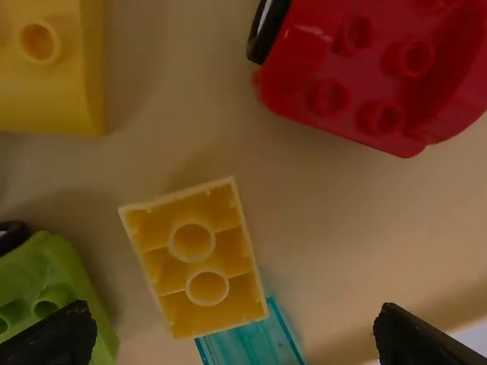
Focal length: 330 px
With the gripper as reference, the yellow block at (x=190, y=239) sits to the left.
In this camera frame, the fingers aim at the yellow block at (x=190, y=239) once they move up.
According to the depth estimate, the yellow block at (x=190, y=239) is 3.8 inches from the camera.
